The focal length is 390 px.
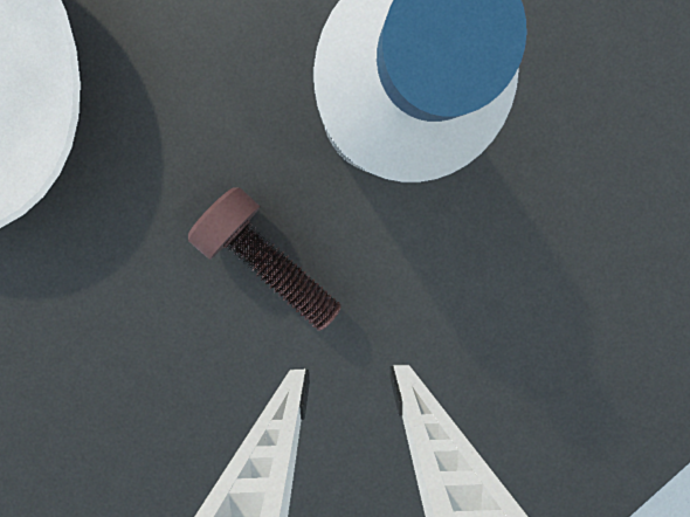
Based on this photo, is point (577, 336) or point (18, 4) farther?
point (577, 336)

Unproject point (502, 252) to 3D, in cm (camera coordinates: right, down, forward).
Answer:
(9.1, -0.3, 23.0)

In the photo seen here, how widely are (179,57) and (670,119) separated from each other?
26.0cm

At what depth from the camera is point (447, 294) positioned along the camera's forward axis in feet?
0.77

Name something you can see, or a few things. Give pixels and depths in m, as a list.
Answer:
- bottle (421, 74): 0.085 m
- bolt (261, 255): 0.202 m

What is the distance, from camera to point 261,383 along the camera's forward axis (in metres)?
0.25

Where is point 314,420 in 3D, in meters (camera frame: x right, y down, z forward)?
(-0.020, 0.106, 0.255)

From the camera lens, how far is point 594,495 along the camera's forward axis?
27.5cm

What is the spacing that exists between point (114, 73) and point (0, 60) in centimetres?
5.4

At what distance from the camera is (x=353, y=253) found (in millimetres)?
228

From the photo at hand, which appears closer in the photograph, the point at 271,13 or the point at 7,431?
the point at 271,13

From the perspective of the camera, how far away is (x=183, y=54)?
0.658 feet

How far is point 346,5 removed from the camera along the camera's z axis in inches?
4.43

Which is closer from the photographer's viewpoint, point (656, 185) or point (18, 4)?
point (18, 4)

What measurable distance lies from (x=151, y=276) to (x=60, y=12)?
0.13 meters

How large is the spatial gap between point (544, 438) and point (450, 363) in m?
0.09

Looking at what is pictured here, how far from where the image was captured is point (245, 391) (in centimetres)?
24.9

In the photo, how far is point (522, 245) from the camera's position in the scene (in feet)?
0.75
